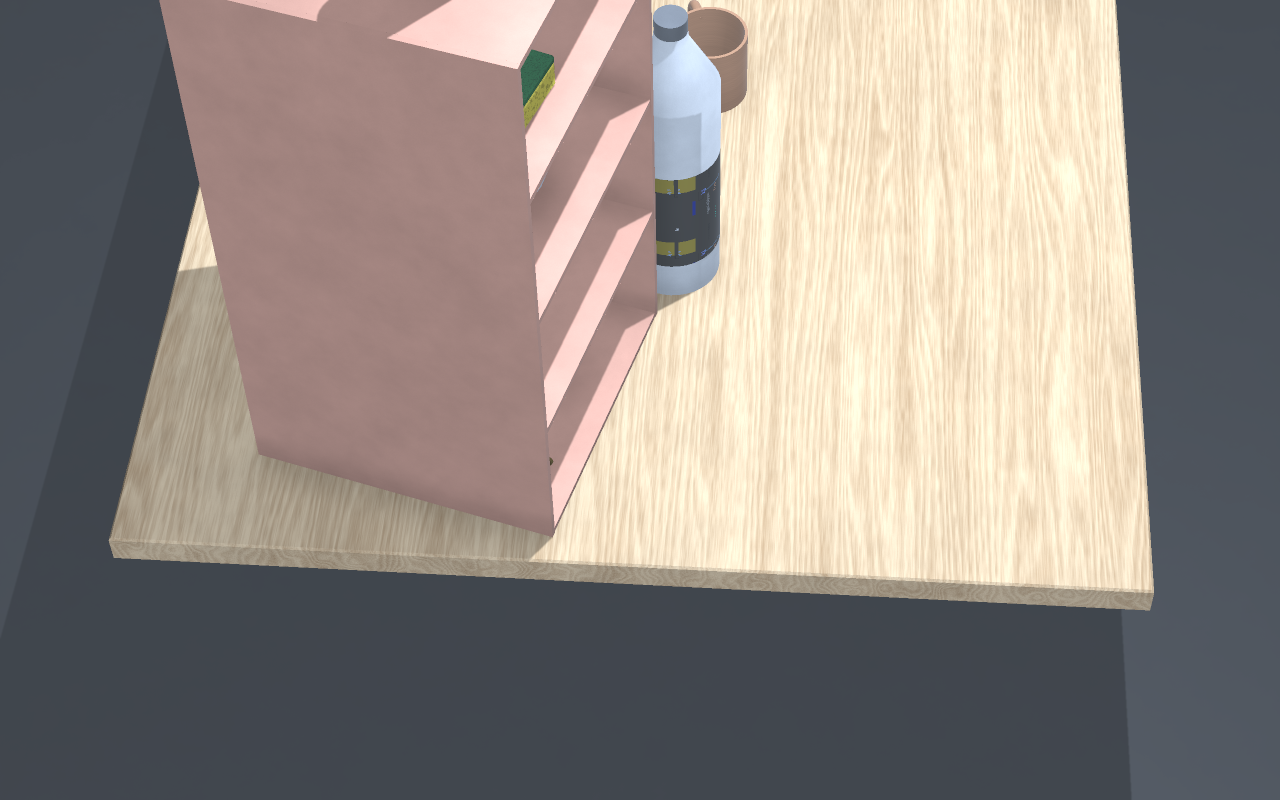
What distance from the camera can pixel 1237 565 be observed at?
299.1 cm

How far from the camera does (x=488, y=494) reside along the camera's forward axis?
2.201m

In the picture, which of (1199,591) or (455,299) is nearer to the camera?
(455,299)

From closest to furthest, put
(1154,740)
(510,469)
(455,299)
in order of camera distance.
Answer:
(455,299), (510,469), (1154,740)

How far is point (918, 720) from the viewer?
9.399 ft

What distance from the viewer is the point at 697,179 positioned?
2280mm

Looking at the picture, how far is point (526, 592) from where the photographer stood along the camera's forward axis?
2.985m

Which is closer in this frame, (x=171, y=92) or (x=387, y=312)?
(x=387, y=312)

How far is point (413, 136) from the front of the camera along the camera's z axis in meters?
1.877

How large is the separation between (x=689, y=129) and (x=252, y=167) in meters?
0.432

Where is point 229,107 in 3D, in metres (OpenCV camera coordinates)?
(-0.311, -0.222, 1.926)

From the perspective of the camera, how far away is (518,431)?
83.25 inches

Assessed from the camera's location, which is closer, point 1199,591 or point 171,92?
point 1199,591

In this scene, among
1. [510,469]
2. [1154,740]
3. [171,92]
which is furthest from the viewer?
[171,92]

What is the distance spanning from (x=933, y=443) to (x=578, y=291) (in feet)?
1.149

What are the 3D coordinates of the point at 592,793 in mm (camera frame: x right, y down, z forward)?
(-53, 436, 2813)

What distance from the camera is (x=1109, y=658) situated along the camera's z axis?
291.3 cm

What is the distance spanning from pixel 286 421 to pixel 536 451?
245 mm

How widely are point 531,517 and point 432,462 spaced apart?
0.323 ft

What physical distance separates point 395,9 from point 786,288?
0.673m

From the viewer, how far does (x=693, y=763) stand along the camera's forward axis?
283.5 cm

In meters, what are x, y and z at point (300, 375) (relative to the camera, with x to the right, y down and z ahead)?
(-0.289, -0.021, 2.164)

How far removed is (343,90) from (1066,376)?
0.787m
